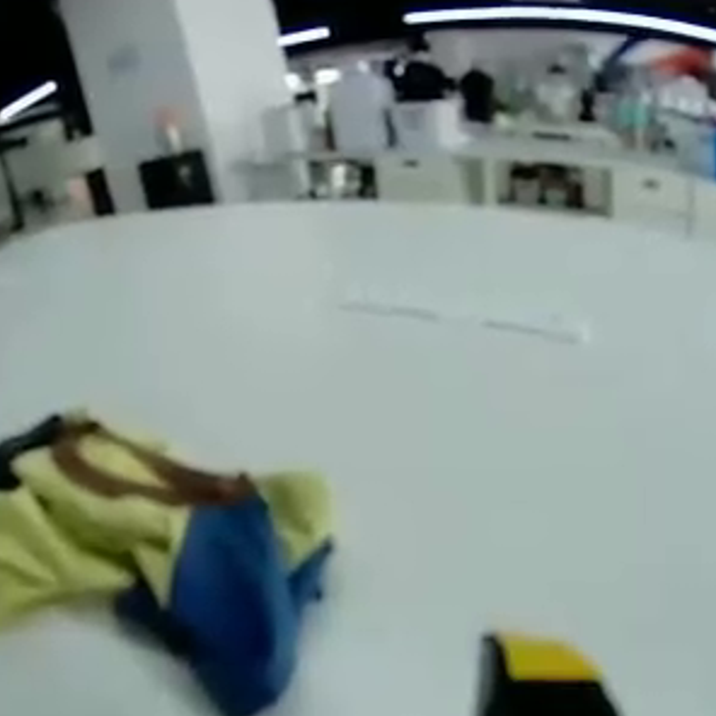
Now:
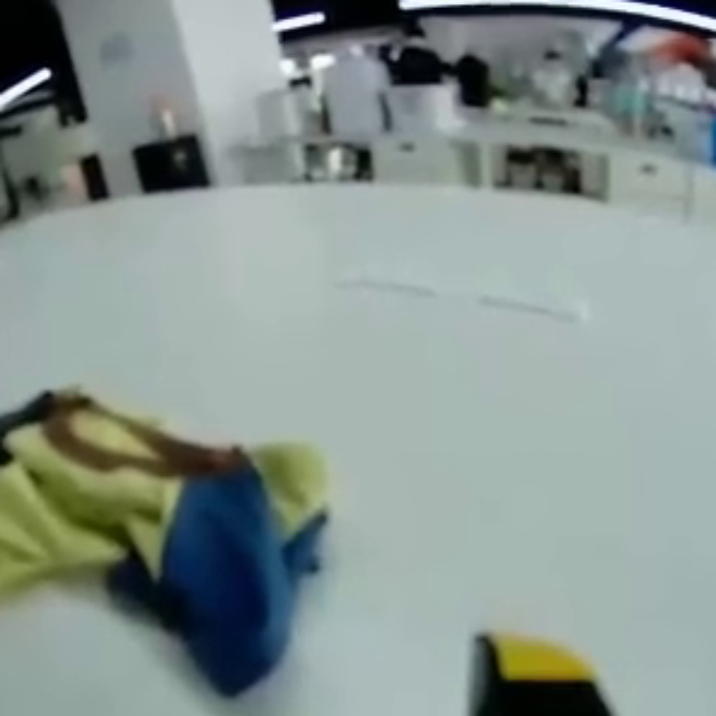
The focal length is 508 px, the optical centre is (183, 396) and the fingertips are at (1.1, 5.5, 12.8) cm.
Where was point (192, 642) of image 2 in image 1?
[199, 669]
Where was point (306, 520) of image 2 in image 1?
[311, 550]
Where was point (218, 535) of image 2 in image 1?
[226, 564]
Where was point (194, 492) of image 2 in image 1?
[202, 521]
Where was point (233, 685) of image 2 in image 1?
[240, 712]
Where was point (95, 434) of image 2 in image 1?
[102, 459]
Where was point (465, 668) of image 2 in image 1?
[472, 673]
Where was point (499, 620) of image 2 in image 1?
[505, 624]
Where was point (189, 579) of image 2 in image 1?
[197, 607]
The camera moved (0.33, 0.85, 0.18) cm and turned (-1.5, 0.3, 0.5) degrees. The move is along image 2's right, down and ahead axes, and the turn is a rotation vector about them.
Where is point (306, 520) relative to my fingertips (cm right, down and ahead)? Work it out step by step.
In image 1: (311, 550)
Lens distortion: too large to triangulate
Estimated depth ≈ 26.0 cm
Right of the camera ≈ 6.5 cm
Down from the camera ≈ 6.6 cm
Offset = (right, down, depth) - fingertips = (6.5, 6.6, 26.0) - (1.1, 5.5, 12.8) = (5.4, 1.1, 13.2) cm
Would the fingertips close on that exact spot? no
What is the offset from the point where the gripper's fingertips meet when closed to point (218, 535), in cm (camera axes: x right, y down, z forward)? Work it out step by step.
In image 1: (226, 564)
Lens distortion: too large to triangulate
Estimated depth ≈ 23.5 cm
Right of the camera ≈ 1.7 cm
Down from the camera ≈ 6.6 cm
Offset = (right, down, depth) - fingertips = (1.7, 6.6, 23.5) - (1.1, 5.5, 12.8) = (0.6, 1.1, 10.7) cm
Would the fingertips close on that exact spot? no
